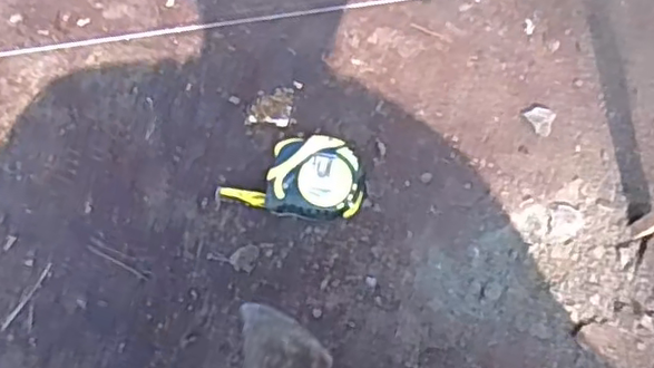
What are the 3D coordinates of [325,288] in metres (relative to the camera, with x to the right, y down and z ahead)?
(-0.001, 0.087, 0.584)

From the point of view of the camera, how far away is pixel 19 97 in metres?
0.618

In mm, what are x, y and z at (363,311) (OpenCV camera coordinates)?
(30, 105, 579)

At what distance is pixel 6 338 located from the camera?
56.3 centimetres

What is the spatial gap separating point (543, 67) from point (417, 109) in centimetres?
12.7

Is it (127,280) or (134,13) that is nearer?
(127,280)

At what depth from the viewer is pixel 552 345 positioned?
579 mm

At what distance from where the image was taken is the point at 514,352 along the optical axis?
576mm

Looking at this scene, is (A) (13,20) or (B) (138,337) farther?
(A) (13,20)

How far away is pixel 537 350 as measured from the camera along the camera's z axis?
577 mm

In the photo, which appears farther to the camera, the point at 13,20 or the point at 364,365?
the point at 13,20

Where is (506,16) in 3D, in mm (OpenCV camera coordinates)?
(172, -161, 667)

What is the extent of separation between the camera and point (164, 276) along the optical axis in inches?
23.11

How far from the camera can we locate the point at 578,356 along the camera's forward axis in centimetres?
57.8

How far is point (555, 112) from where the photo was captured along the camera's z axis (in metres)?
0.633

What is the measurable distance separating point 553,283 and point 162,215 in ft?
1.112

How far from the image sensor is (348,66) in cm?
64.9

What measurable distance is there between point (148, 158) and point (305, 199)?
0.491ft

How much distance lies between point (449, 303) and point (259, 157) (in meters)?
0.207

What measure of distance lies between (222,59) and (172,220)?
0.157m

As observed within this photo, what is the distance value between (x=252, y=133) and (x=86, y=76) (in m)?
0.157
